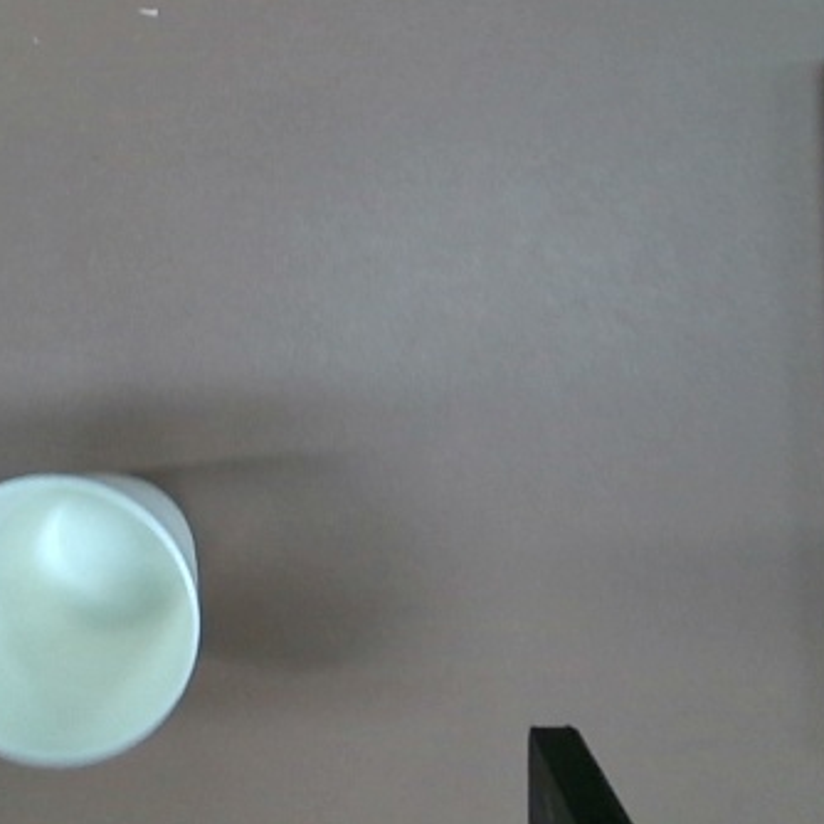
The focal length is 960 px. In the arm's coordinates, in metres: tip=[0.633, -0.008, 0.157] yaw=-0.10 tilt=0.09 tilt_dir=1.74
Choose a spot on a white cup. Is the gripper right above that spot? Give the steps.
White cup: pixel (53, 590)
Going straight down, the gripper lands at: (284, 555)
Error right in the image ≈ -0.077 m
Error up in the image ≈ -0.009 m
Image right, in the arm's axes = (cos(yaw), sin(yaw)) = (cos(-0.10), sin(-0.10)) = (0.995, -0.100)
Image up, in the arm's axes = (-sin(yaw), cos(yaw)) = (0.100, 0.995)
Move = error right × image right + error up × image up = -0.077 × (0.995, -0.100) + (-0.009) × (0.100, 0.995) = (-0.078, -0.001) m
Target = tip + move = (0.633, -0.008) + (-0.078, -0.001) = (0.555, -0.009) m
Distance to move = √((-0.078)² + (-0.001)²) = 0.078 m
Lined up (within 0.02 m)? 0.078 ≥ 0.02, so no
